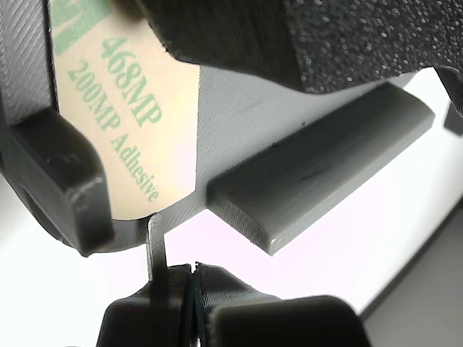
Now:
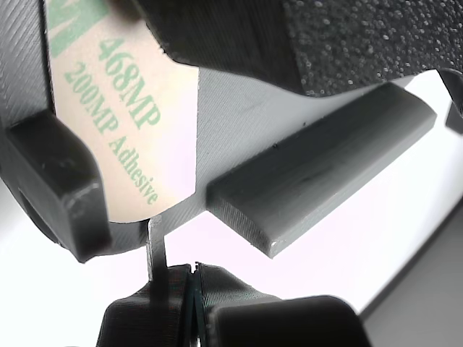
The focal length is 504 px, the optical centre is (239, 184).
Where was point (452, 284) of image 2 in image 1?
[451, 285]
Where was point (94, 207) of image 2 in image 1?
[98, 201]
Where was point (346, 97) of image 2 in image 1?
[345, 97]
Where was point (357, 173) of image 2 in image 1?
[355, 172]
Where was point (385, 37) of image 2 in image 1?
[383, 34]
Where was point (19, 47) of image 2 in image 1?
[23, 45]
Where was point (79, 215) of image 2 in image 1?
[83, 209]
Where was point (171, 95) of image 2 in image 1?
[173, 94]
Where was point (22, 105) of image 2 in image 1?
[26, 103]
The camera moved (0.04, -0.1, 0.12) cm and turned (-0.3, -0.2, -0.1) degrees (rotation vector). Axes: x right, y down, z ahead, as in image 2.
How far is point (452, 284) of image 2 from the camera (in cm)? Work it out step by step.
In image 1: (451, 285)
Lens distortion: too large to triangulate
Depth ≈ 79.0 cm
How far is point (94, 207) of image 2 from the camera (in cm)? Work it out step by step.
In image 1: (98, 201)
Lens distortion: too large to triangulate
Depth ≈ 6.2 cm
